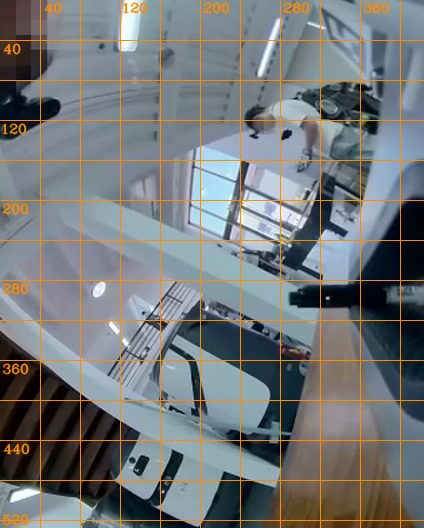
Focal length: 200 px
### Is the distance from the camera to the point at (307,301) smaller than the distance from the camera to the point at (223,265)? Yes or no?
yes

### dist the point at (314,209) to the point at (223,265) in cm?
about 71.9cm

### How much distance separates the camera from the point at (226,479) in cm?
about 100.0cm

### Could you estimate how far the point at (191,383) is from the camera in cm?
about 115.3cm

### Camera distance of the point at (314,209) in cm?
about 125.7cm

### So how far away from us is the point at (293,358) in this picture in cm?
about 120.5cm

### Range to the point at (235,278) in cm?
about 113.2cm

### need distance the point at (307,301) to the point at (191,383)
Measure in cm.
about 129.9cm

